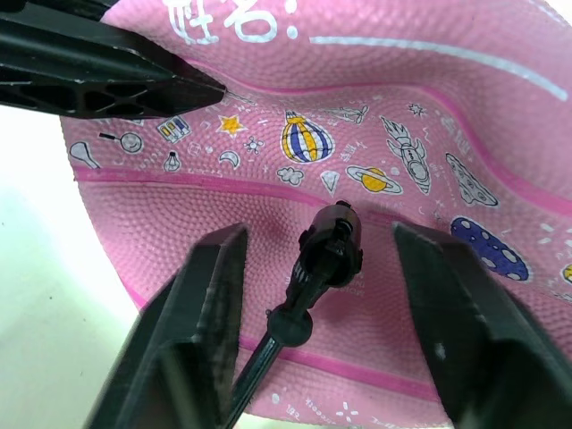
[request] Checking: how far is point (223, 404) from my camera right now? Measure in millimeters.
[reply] 69 mm
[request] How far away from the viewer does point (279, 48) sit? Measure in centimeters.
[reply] 7.5 cm
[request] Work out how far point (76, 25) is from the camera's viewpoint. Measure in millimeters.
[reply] 85 mm
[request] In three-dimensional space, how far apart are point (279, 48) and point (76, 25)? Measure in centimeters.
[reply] 5.1 cm
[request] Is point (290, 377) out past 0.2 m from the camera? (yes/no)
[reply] No
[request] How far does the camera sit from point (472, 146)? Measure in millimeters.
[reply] 80 mm
